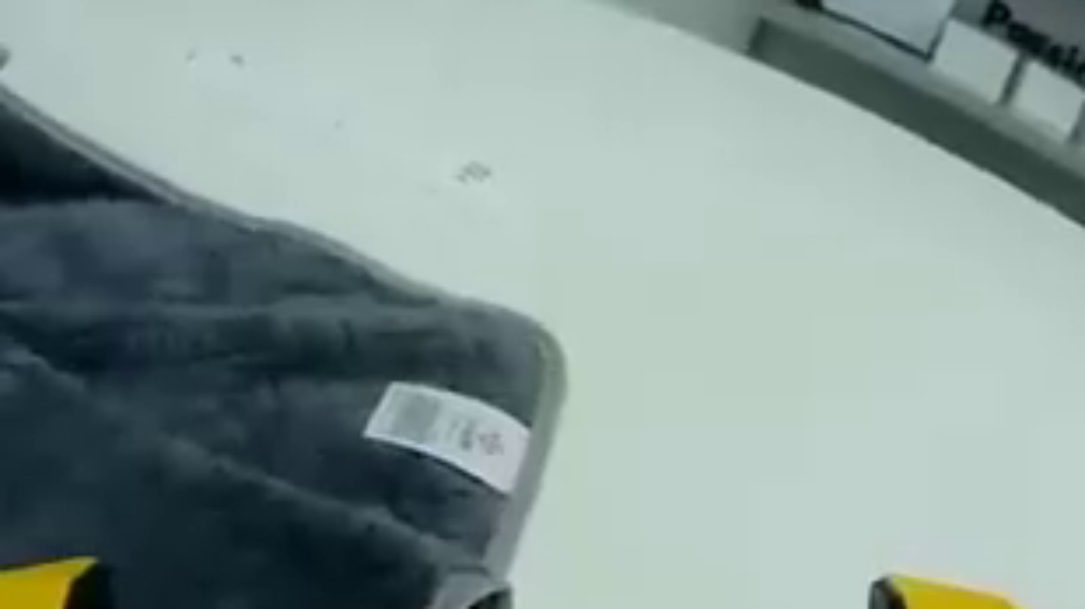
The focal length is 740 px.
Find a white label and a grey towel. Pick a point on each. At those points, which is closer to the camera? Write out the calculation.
White label: pixel (442, 425), depth ~ 23.9 cm
Grey towel: pixel (47, 355), depth ~ 21.3 cm
Compare the depths: 21.3 < 23.9
Closer: grey towel
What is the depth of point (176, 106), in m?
0.412
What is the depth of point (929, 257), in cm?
47.2
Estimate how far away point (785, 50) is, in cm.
221.0
